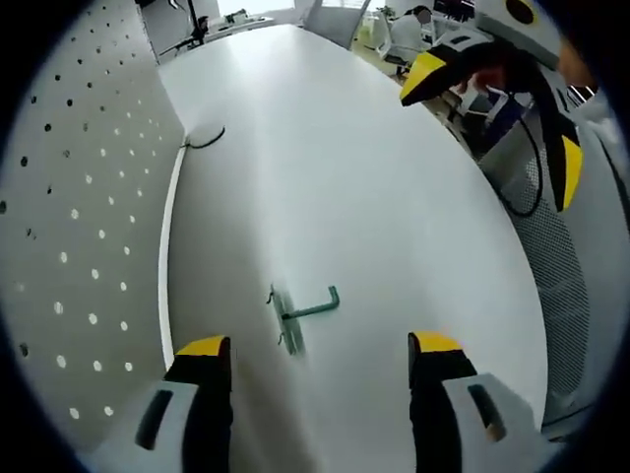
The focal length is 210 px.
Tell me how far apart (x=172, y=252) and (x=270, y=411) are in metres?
0.150

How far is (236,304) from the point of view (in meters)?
0.135

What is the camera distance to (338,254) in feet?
0.492

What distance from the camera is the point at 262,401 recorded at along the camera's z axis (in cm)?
10.6

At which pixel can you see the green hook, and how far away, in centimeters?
[315, 309], 13.2 centimeters

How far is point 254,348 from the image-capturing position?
0.402ft

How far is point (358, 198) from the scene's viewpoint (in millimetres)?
170

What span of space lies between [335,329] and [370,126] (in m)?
0.217

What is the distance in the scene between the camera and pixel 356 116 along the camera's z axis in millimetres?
224

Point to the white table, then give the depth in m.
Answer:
(394, 196), 0.171 m

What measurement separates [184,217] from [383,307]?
186 millimetres

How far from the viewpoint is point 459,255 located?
14.7cm

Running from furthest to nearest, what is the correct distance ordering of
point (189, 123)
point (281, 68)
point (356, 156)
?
point (281, 68) → point (189, 123) → point (356, 156)

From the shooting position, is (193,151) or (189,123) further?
(189,123)

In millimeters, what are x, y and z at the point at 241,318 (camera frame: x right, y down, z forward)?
(-53, 54, 131)

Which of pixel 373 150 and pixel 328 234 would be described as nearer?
pixel 328 234

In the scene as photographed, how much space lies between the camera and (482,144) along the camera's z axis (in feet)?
3.368

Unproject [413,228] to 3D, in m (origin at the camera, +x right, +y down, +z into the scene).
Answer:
(0.079, -0.010, 0.158)

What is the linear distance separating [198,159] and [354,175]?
17.7 cm
